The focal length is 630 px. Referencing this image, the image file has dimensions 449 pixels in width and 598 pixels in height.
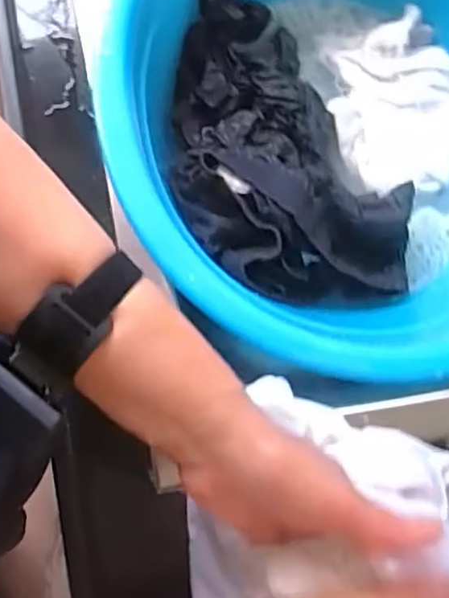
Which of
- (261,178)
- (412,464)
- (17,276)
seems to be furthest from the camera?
(261,178)

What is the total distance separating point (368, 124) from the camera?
653mm

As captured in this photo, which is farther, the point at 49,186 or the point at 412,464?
the point at 412,464

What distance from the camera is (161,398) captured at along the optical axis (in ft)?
1.040

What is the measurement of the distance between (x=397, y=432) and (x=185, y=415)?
0.209 m

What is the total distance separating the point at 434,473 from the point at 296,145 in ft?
1.081

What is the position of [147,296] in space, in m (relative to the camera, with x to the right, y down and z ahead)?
(-0.040, -0.002, 0.319)

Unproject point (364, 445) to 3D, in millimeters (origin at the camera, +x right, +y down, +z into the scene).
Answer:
(95, 100, 460)

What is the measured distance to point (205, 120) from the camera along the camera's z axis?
61.3 cm

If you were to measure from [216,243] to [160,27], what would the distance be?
22.2 cm

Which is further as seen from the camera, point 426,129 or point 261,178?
point 426,129

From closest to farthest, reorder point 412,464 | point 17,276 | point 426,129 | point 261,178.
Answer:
point 17,276, point 412,464, point 261,178, point 426,129

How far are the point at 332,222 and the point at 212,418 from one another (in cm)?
32.6

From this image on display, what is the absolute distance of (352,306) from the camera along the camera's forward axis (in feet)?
2.058

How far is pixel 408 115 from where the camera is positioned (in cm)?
65.0

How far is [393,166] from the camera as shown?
0.647 m

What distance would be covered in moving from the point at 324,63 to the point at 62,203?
456 millimetres

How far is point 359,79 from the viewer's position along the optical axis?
65.9 centimetres

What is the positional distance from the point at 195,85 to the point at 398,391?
358 mm

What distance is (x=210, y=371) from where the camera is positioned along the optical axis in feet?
1.066

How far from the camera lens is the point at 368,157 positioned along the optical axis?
0.647 meters

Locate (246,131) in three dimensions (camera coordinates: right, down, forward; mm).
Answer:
(20, -167, 607)
